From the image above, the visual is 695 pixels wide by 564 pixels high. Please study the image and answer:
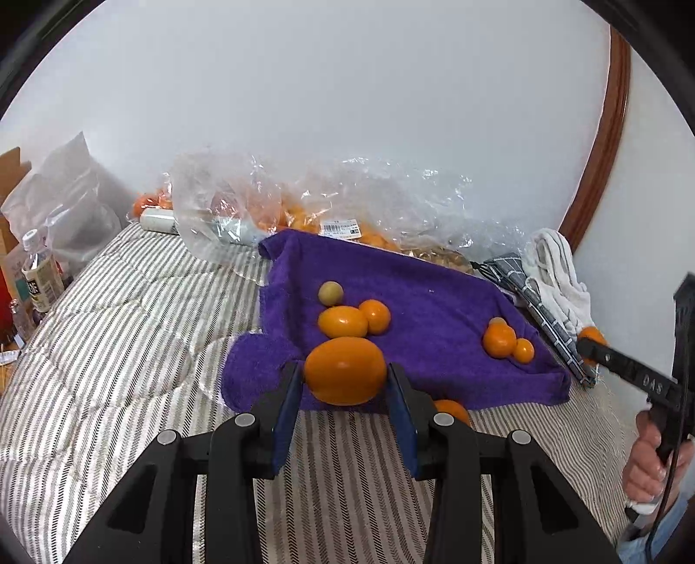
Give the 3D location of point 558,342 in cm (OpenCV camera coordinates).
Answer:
(36.3, 7.1, 34.1)

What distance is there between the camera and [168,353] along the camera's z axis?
166 millimetres

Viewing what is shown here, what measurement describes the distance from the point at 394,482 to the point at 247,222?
30.5cm

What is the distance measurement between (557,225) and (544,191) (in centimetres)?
13.6

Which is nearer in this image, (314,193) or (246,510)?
(246,510)

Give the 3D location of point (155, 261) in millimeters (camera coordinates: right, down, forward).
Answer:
(-207, -43, 241)

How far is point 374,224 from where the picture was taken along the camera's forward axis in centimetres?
39.8

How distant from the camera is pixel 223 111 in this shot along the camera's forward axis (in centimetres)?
31.6

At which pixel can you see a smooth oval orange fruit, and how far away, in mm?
(345, 371), 104 mm

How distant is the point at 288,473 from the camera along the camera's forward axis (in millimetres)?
130

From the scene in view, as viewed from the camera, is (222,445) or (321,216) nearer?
(222,445)

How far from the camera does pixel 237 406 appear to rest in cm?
14.8

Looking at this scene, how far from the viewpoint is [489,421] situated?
0.202 meters

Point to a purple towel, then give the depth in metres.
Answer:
[434, 313], 0.316 metres

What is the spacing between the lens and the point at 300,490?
123 millimetres

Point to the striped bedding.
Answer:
(108, 347)

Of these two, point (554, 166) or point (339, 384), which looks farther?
point (554, 166)

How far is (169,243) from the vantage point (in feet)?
0.909

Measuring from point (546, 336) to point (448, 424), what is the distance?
459mm

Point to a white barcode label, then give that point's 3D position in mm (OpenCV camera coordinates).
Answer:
[340, 227], at (-4, -108, 383)

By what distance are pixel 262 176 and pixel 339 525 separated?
38.9 centimetres
